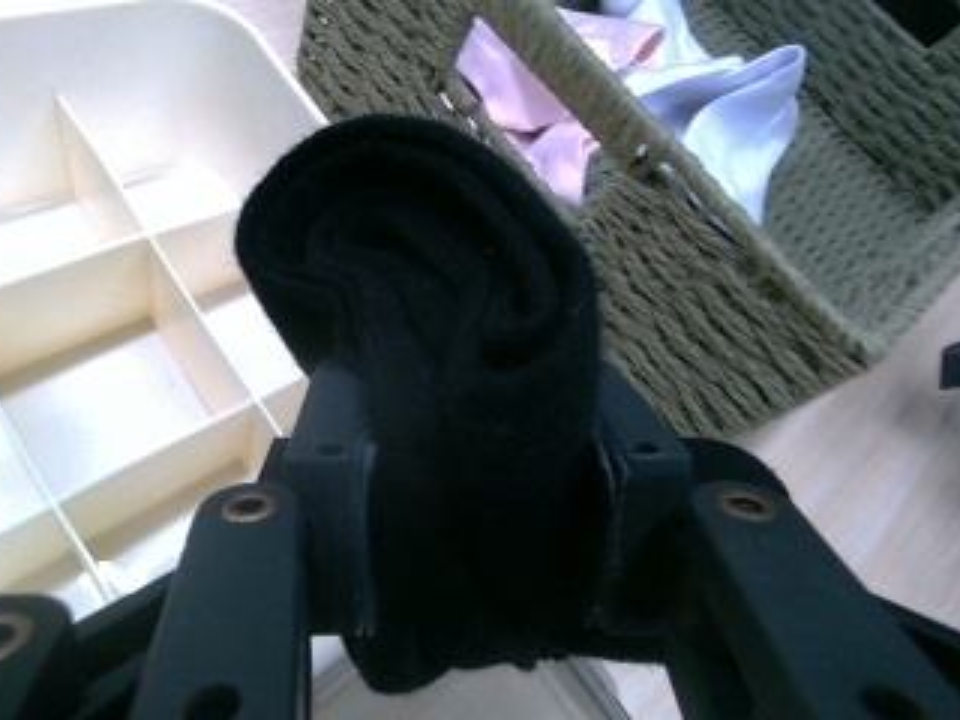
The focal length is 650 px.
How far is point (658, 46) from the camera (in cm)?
37.4
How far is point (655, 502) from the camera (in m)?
0.07
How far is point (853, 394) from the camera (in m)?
0.35
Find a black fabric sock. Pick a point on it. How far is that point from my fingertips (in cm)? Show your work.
Where the fingertips would meet: pixel (455, 403), depth: about 11.4 cm
Black fabric sock: pixel (415, 262), depth: about 8.9 cm
Forward = object depth - fingertip depth = 8.9 - 11.4 = -2.5 cm
Right of the fingertips: about -0.7 cm
Down from the fingertips: about -2.1 cm
Straight-line distance = sqrt(forward^2 + right^2 + down^2) = sqrt((-2.5)^2 + (-0.7)^2 + (-2.1)^2) = 3.3 cm
